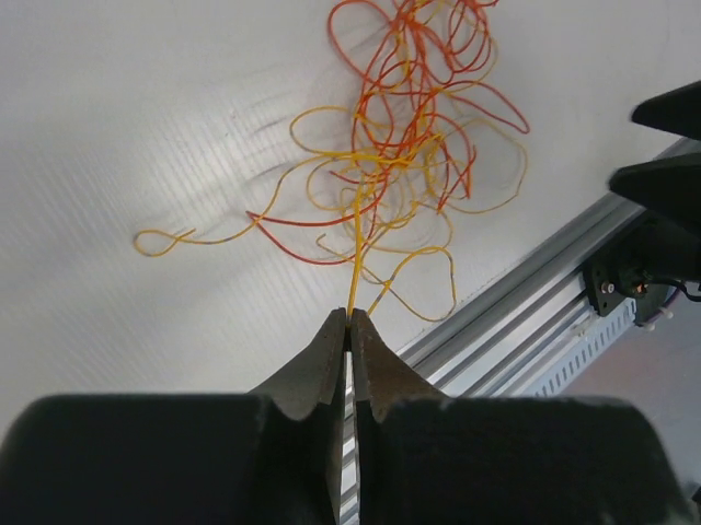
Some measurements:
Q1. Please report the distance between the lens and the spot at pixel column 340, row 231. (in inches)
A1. 12.0 inches.

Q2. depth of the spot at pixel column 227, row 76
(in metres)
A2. 0.252 metres.

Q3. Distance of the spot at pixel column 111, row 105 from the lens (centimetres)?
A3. 22.7 centimetres.

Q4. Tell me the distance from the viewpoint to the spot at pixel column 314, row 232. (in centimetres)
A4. 29.5 centimetres.

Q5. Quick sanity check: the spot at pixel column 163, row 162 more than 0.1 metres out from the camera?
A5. Yes.

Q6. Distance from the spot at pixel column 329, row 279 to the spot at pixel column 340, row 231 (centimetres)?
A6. 3.5 centimetres.

